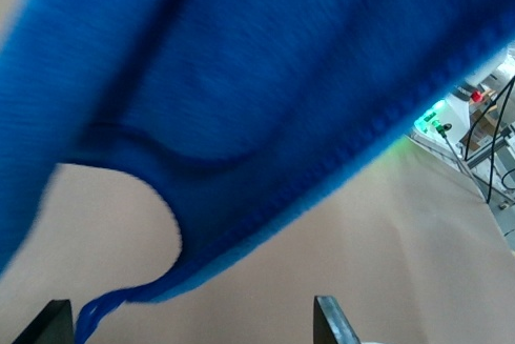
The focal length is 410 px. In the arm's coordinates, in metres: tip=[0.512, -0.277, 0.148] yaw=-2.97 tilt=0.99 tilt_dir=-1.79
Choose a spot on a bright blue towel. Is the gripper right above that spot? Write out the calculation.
Bright blue towel: at (228, 49)
Spot straight below the gripper: below the image
Offset right in the image ~ -0.029 m
Offset up in the image ~ 0.056 m
Image right, in the arm's axes = (cos(yaw), sin(yaw)) = (cos(-2.97), sin(-2.97)) = (-0.985, -0.171)
Image up, in the arm's axes = (-sin(yaw), cos(yaw)) = (0.171, -0.985)
Move = offset right * image right + offset up * image up = -0.029 * (-0.985, -0.171) + 0.056 * (0.171, -0.985) = (0.038, -0.050) m
New position = tip + move = (0.512, -0.277) + (0.038, -0.050) = (0.550, -0.327) m
Distance to move = sqrt(0.038**2 + (-0.050)**2) = 0.063 m
Lined up (within 0.02 m)? 0.063 >= 0.02, so no
